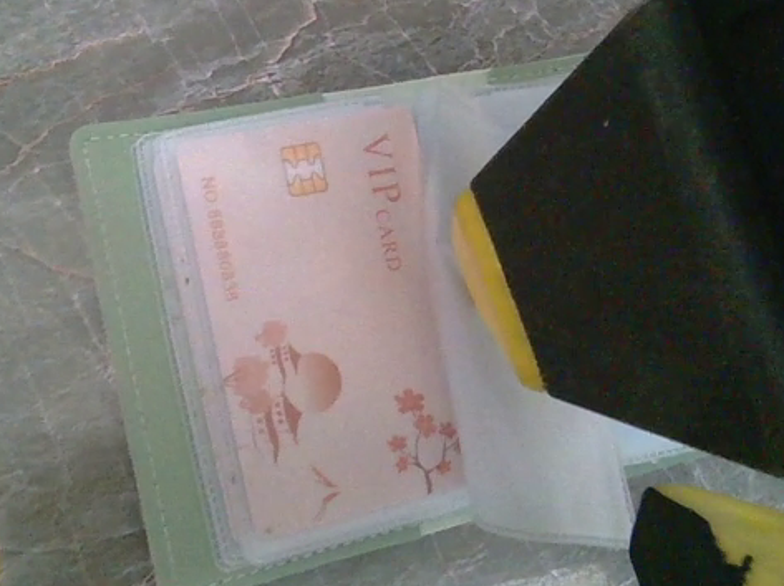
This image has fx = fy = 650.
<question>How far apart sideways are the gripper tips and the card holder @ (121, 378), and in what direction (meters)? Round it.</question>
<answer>left 0.04 m</answer>
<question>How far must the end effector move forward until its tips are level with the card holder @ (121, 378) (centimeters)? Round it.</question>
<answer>5 cm</answer>
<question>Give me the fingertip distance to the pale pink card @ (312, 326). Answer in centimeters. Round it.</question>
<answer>5 cm</answer>
